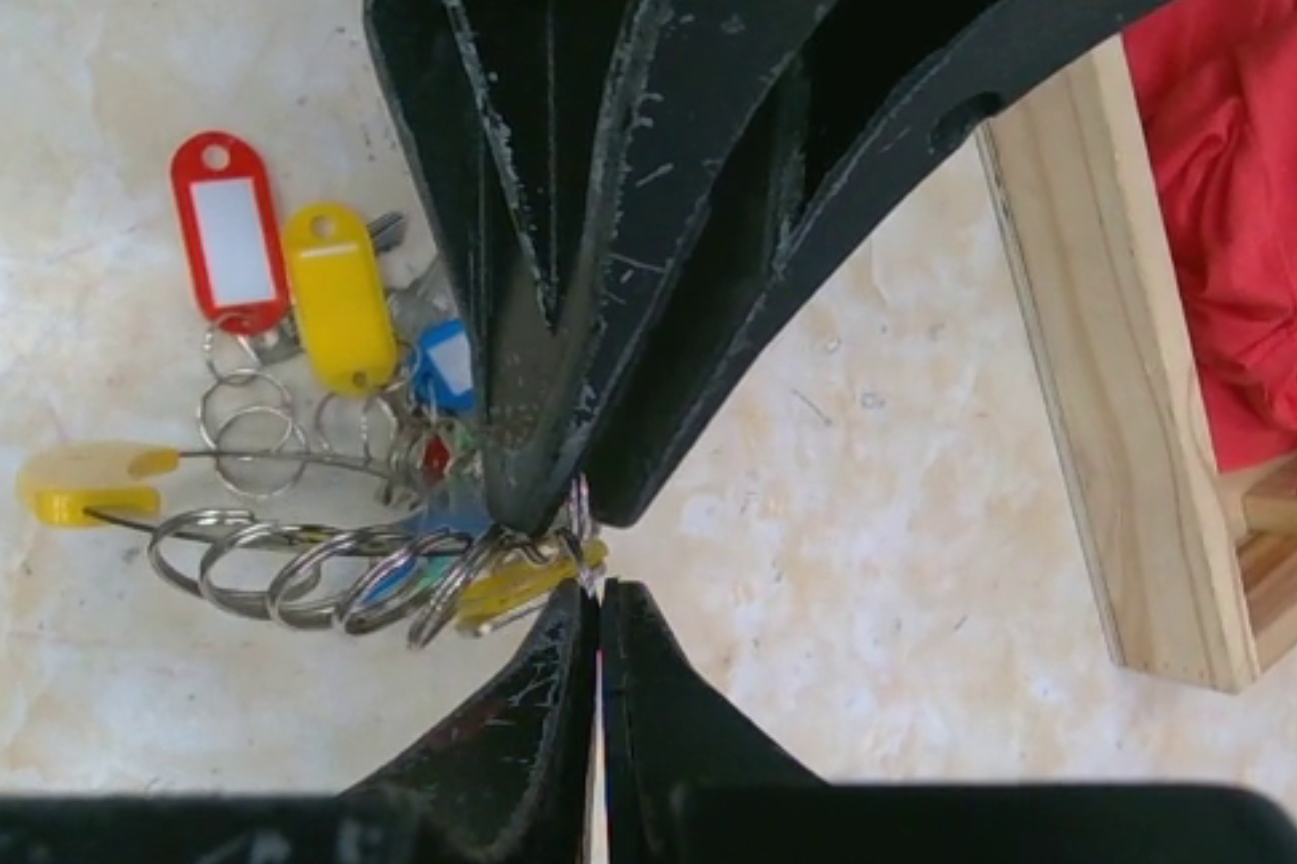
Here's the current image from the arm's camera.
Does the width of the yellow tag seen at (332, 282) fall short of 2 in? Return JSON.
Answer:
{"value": true}
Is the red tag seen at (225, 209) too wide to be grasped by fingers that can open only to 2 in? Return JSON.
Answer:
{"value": false}
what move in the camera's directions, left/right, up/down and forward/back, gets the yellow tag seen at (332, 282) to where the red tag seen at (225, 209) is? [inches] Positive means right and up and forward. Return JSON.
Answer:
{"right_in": -1.0, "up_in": 0.7, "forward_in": -0.2}
